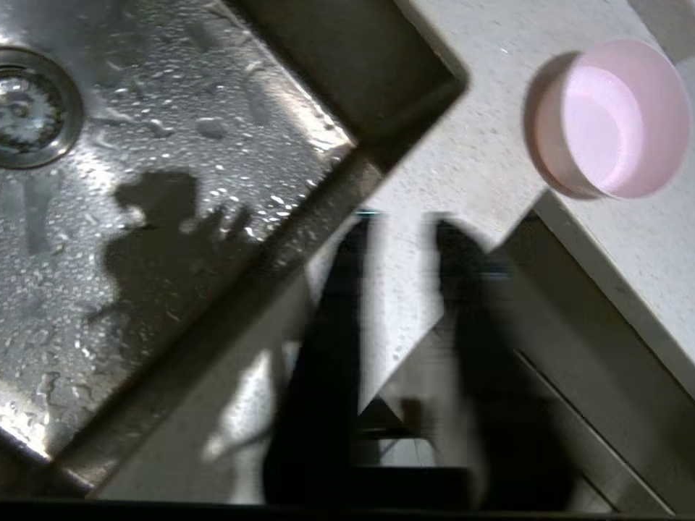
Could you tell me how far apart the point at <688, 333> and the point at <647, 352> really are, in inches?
Approx. 1.8 in
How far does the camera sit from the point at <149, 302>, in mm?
Approx. 509 mm
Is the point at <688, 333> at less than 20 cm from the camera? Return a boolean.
False
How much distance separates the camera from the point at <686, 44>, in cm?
Approx. 38.4 cm
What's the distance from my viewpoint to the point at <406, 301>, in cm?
Approx. 34.4 cm
